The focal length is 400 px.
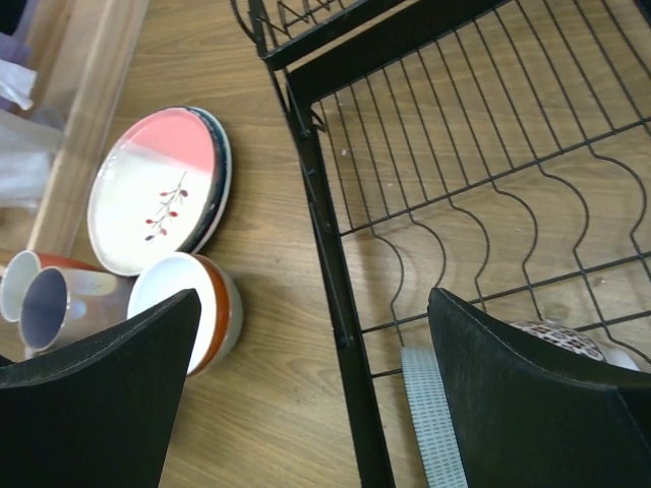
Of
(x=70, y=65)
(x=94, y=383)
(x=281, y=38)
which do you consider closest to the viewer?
(x=94, y=383)

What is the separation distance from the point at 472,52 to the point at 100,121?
531mm

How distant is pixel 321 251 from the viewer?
1.042 feet

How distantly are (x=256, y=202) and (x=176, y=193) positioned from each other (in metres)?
0.09

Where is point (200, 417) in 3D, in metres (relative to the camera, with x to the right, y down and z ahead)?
(-0.137, 0.184, 0.426)

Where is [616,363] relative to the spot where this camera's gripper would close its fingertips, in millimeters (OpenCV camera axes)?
(159, 43, 60)

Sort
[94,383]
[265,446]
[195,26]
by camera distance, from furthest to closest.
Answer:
[195,26]
[265,446]
[94,383]

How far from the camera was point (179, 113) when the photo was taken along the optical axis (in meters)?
0.48

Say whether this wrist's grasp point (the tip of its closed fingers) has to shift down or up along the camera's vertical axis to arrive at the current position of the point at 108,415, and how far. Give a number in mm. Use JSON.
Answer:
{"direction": "down", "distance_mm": 18}

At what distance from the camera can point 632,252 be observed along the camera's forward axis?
0.928 ft

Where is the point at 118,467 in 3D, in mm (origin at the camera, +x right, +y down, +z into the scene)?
(-49, 52, 92)

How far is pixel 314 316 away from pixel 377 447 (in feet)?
0.44

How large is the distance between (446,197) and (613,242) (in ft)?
0.42

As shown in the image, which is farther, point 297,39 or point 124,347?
point 297,39

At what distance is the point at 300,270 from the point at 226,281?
2.97 inches

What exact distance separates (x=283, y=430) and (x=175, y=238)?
0.23 meters

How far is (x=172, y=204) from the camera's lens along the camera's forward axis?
45.0cm

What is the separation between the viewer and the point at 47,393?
0.07 meters

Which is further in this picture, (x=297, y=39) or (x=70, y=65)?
(x=70, y=65)

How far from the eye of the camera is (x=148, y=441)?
107mm

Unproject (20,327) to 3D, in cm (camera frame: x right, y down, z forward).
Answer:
(-31.9, 8.5, 40.9)

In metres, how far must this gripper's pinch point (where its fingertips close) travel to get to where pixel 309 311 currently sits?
0.25

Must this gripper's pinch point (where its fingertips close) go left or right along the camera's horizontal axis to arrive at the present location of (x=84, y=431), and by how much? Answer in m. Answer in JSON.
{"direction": "left", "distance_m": 0.043}

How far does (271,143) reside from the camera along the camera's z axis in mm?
457

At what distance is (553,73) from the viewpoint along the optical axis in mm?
331

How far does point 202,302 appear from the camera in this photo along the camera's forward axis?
0.36 m
